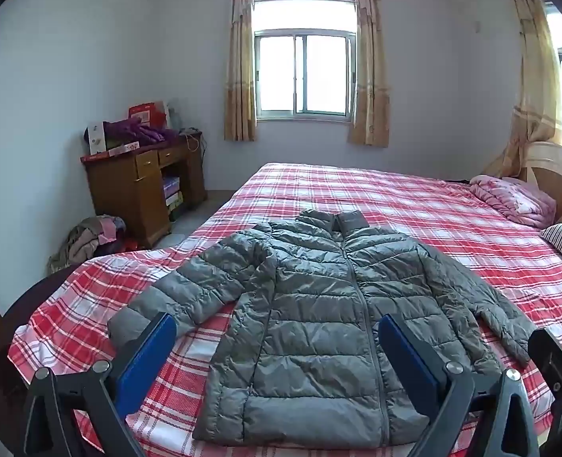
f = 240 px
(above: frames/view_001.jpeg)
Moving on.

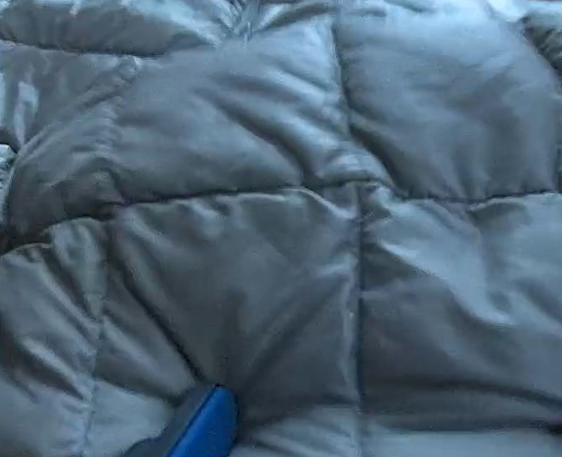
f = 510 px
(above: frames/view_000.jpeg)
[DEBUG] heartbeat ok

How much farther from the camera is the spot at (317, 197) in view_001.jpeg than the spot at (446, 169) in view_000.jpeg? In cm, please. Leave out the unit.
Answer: 88.8
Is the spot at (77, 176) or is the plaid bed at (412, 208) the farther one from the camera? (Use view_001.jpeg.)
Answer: spot at (77, 176)
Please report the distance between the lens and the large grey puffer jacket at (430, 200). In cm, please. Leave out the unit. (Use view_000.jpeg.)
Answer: 11.7
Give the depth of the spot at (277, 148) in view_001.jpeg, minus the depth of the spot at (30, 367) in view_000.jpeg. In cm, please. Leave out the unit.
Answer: 224.0
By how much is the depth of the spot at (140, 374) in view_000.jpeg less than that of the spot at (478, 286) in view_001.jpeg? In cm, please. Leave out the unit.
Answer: 32.5
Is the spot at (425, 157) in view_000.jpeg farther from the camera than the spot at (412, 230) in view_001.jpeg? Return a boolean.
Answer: false
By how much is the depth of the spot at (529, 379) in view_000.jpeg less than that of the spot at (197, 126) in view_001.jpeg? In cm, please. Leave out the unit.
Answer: 223.7
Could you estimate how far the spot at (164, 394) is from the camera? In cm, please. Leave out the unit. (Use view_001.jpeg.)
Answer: 26.1
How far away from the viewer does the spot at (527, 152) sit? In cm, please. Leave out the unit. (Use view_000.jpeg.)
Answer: 11.9
